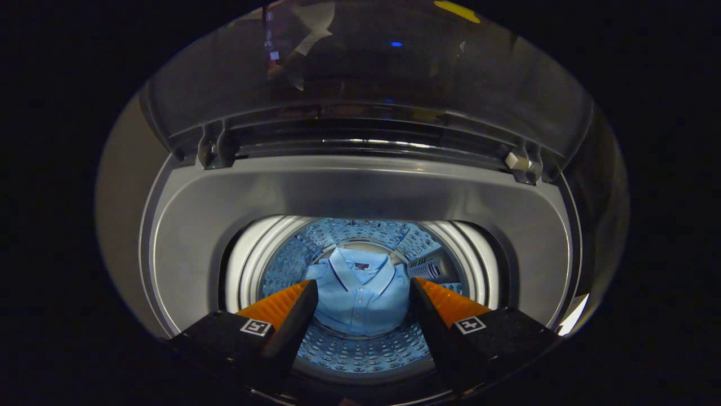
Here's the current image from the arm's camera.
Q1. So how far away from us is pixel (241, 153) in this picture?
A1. The depth is 4.3 in.

